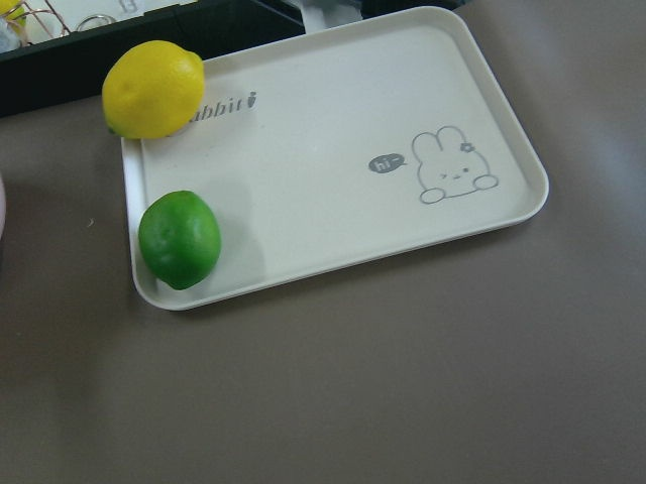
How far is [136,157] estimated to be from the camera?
1.255ft

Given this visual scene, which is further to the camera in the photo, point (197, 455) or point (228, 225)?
point (228, 225)

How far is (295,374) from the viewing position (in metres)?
0.31

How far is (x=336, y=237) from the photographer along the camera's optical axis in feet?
1.11

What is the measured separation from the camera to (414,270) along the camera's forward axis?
327mm

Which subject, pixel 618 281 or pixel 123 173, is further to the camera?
pixel 123 173

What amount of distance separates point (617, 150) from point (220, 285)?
0.31 metres

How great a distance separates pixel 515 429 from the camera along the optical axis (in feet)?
0.92

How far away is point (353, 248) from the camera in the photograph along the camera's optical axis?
0.33 m

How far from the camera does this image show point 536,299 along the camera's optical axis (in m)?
0.31

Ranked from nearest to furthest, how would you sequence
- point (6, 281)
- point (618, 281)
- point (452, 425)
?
point (452, 425) < point (618, 281) < point (6, 281)

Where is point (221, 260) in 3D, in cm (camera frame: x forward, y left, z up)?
(34.1, 7.4, -1.2)

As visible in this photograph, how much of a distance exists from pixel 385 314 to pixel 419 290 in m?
0.03

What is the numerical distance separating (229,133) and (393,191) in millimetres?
144

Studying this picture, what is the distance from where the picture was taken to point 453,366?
299 millimetres

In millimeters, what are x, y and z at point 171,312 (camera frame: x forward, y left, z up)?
(333, 108, -48)

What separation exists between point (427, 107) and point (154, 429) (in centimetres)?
30.8

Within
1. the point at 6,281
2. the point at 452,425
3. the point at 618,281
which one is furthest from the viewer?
the point at 6,281

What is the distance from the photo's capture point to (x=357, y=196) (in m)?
0.35

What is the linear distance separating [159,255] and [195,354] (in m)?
0.07

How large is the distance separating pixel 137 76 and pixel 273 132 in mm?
108

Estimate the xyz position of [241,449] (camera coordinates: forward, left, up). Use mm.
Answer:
(293, 51, -128)
